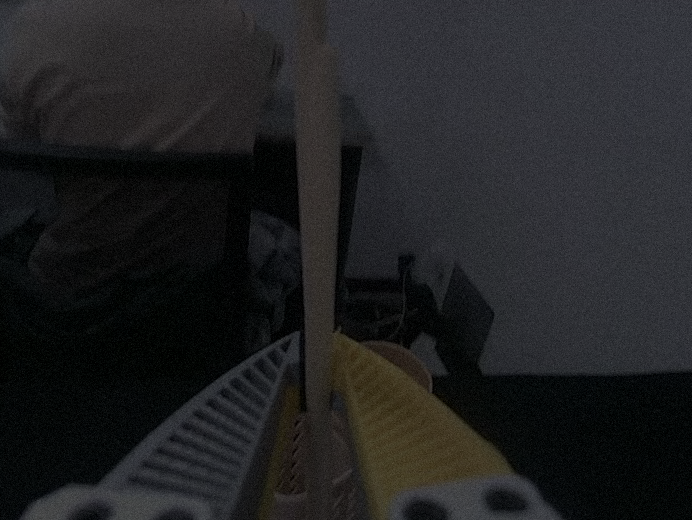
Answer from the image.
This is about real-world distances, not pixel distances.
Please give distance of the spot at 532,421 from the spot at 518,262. Close to 0.73 m.
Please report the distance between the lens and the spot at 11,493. Its depth is about 0.45 m.
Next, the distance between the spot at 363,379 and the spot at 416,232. Looks like 1.74 m.
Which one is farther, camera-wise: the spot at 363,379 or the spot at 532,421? The spot at 532,421 is further.
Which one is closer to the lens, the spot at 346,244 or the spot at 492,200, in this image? Pretty sure it's the spot at 492,200.
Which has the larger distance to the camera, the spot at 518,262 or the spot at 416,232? The spot at 416,232, by depth.
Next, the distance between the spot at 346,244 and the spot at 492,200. Around 0.59 m.
